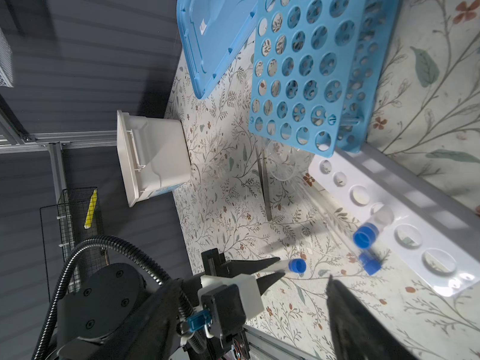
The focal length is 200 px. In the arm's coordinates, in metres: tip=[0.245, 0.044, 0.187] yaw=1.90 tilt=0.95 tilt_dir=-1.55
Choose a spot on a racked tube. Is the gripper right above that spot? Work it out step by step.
Racked tube: pixel (364, 237)
Where the gripper would land: (372, 217)
Gap right in the image ~ 0.010 m (as if seen from straight overhead; perspective puts the point's pixel left of the landing spot)
Gap up in the image ~ 0.000 m
Image right, in the arm's axes = (cos(yaw), sin(yaw)) = (cos(1.90), sin(1.90)) = (-0.323, 0.946)
Image up, in the arm's axes = (-sin(yaw), cos(yaw)) = (-0.946, -0.323)
Move = gap right * image right + gap up * image up = 0.010 * (-0.323, 0.946) + 0.000 * (-0.946, -0.323) = (-0.003, 0.009) m
New position = tip + move = (0.245, 0.044) + (-0.003, 0.009) = (0.242, 0.053) m
Length of the move = sqrt((-0.003)**2 + 0.009**2) = 0.009 m
Lined up (within 0.02 m)? 0.009 < 0.02, so yes
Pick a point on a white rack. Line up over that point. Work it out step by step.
White rack: pixel (461, 240)
Where the gripper would land: (372, 217)
Gap right in the image ~ 0.052 m
Gap up in the image ~ 0.001 m
Image right, in the arm's axes = (cos(yaw), sin(yaw)) = (cos(1.90), sin(1.90)) = (-0.323, 0.946)
Image up, in the arm's axes = (-sin(yaw), cos(yaw)) = (-0.946, -0.323)
Move = gap right * image right + gap up * image up = 0.052 * (-0.323, 0.946) + 0.001 * (-0.946, -0.323) = (-0.018, 0.049) m
New position = tip + move = (0.245, 0.044) + (-0.018, 0.049) = (0.227, 0.093) m
Length of the move = sqrt((-0.018)**2 + 0.049**2) = 0.052 m
Lined up to begin with (within 0.02 m)? 0.052 >= 0.02, so no
